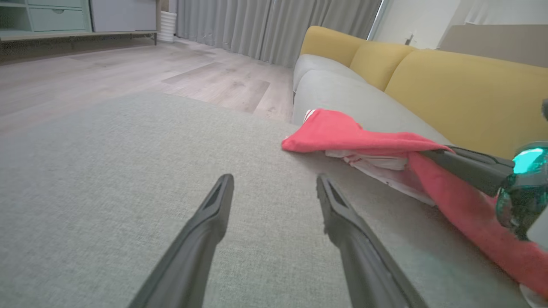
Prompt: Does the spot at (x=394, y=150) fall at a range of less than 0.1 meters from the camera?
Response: no

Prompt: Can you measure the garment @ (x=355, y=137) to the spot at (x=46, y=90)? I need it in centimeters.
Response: 152.3

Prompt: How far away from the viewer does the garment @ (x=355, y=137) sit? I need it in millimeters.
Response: 279

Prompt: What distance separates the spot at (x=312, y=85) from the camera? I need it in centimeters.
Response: 106.9

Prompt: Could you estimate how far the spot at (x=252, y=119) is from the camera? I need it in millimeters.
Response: 399

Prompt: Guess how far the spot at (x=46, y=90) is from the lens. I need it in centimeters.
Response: 101.7

